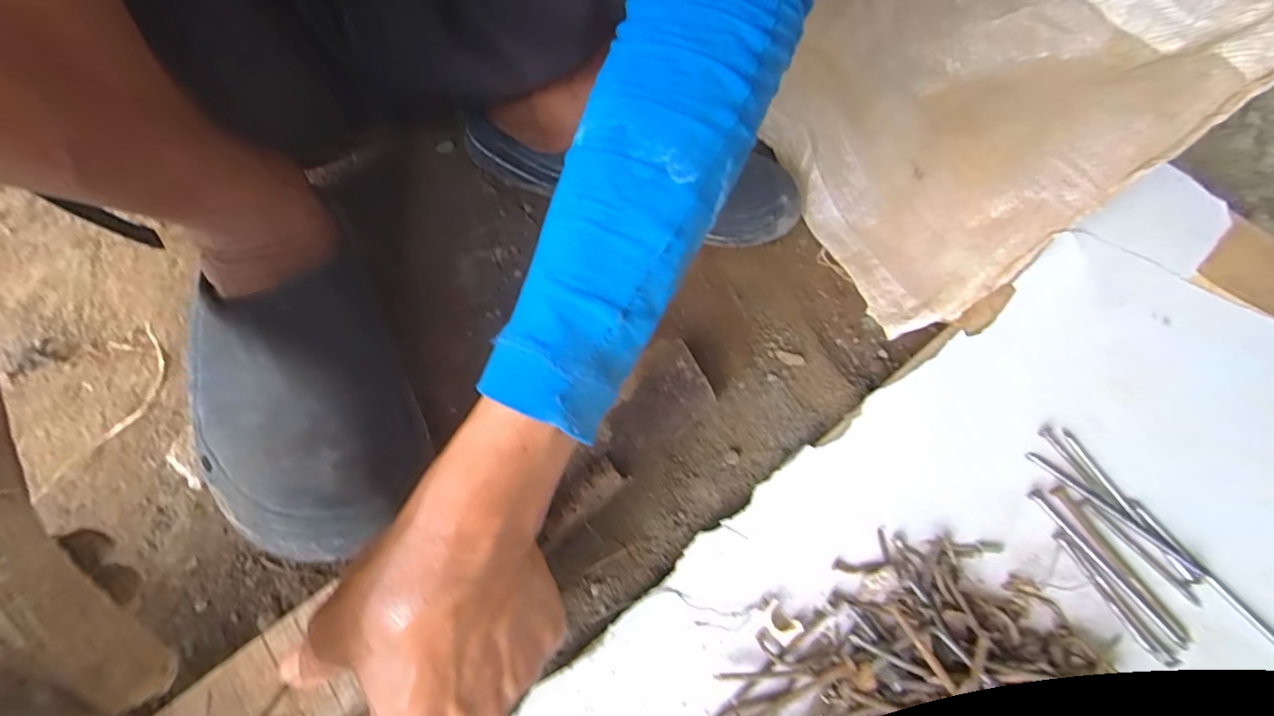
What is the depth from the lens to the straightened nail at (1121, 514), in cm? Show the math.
Edges: (1031, 452), (1206, 577)
Real span parallel to the image plane ≈ 13.1 cm
Span in the image = sqrt((1206 - 1031)^2 + (577 - 452)^2) = 215 px
Focal length ≈ 550 px
Depth = focal length * real span / span in the image = 550 * 13.1 / 215 = 33.5 cm
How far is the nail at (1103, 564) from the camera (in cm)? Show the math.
Edges: (1036, 488), (1187, 645)
Real span parallel to the image plane ≈ 12.9 cm
Span in the image = sqrt((1187 - 1036)^2 + (645 - 488)^2) = 218 px
Depth = focal length * real span / span in the image = 550 * 12.9 / 218 = 32.5 cm
